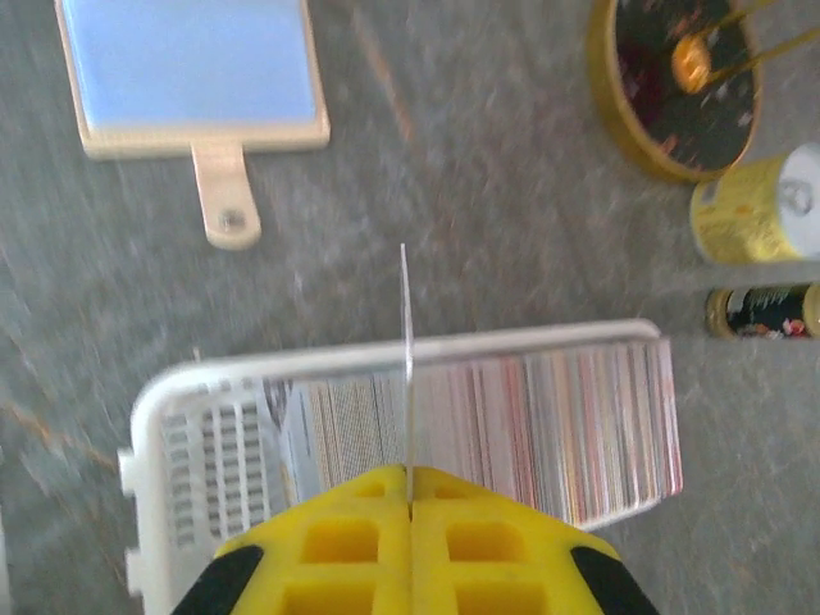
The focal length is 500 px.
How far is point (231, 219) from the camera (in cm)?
20.4
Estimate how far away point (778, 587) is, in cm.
40.0
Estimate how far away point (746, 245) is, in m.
0.34
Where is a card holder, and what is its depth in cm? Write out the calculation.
Position in the image: (194, 65)
Endpoints: (78, 124), (329, 124)
Size in pixels = 329 - 78 = 251 px
Real size: about 10.4 cm
Depth = focal length * real size / size in pixels = 500 * 10.4 / 251 = 20.7 cm
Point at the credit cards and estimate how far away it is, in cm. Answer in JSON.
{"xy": [538, 410], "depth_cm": 23.0}
